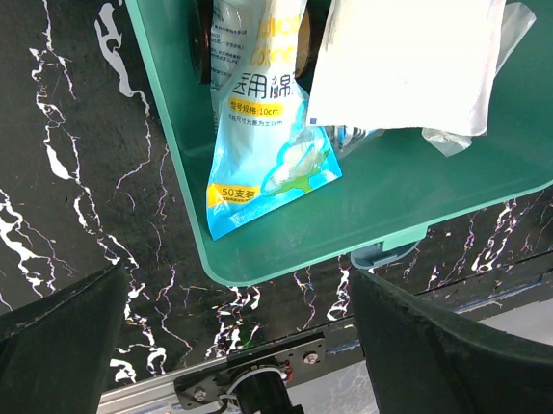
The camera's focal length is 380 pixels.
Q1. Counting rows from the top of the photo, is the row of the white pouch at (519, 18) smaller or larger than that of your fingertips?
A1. smaller

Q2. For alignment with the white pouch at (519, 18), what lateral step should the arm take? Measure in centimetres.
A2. 12.9 to the right

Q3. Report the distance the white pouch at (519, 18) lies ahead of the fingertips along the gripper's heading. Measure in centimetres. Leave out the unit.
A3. 10.3

